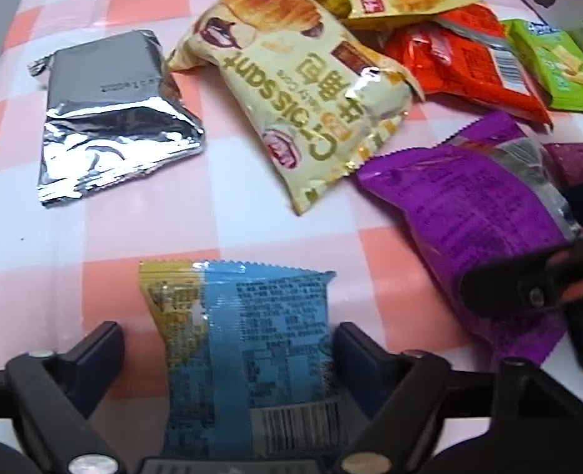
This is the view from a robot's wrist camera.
Of pixel (56, 48) and pixel (28, 211), the one with the larger depth is pixel (56, 48).
The distance from pixel (265, 309) to pixel (207, 106) is 119 mm.
From the viewpoint, pixel (562, 28) is farther than pixel (348, 405) by approximately 149 mm.
The distance between the lens and pixel (265, 309) is 144 mm.
Seen from the camera, of pixel (224, 426) and pixel (207, 106) the further one is pixel (207, 106).
The actual distance between pixel (28, 211) and pixel (562, 28) is close to 372 mm.
The distance from pixel (224, 426) to pixel (348, 405) is 38 mm.
